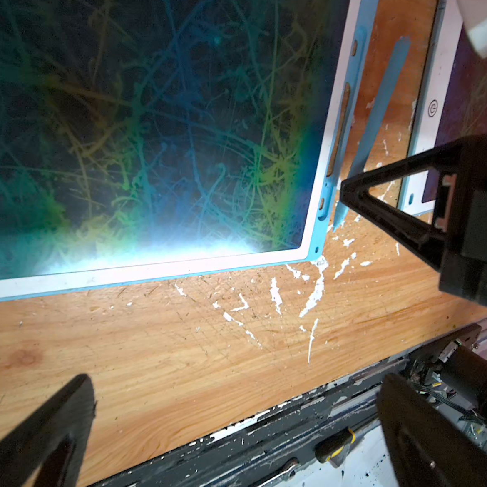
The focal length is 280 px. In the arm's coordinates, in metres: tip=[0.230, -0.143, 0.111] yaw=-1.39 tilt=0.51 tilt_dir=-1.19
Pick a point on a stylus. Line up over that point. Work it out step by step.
Stylus: at (380, 104)
Going straight down, the gripper lands at: (160, 269)
Gap right in the image ≈ 0.174 m
Gap up in the image ≈ 0.088 m
Image right, in the arm's axes = (cos(yaw), sin(yaw)) = (cos(-1.39), sin(-1.39)) = (0.180, -0.984)
Image up, in the arm's axes = (-sin(yaw), cos(yaw)) = (0.984, 0.180)
Move = gap right × image right + gap up × image up = 0.174 × (0.180, -0.984) + 0.088 × (0.984, 0.180) = (0.118, -0.155) m
Goal = tip + move = (0.230, -0.143) + (0.118, -0.155) = (0.348, -0.298) m
Distance to move = √(0.118² + (-0.155)²) = 0.195 m
Lined up to begin with (within 0.02 m)? 0.195 ≥ 0.02, so no
